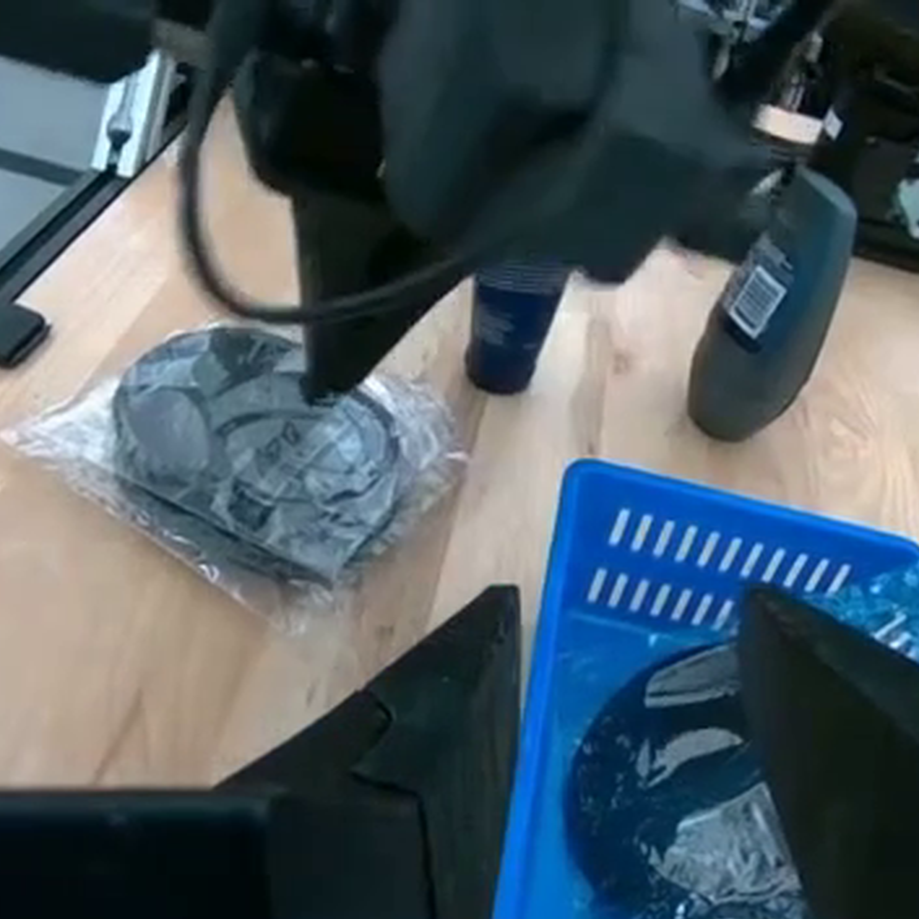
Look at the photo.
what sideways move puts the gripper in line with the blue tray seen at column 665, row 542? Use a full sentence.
The side offset from the fingertips to the blue tray seen at column 665, row 542 works out to 2.6 cm to the right.
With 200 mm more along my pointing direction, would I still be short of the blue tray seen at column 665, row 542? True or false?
false
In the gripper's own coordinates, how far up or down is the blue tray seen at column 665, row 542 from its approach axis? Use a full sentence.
The TCP, moving up or down in the gripper frame to center on the blue tray seen at column 665, row 542, needs to go 5.5 cm down.
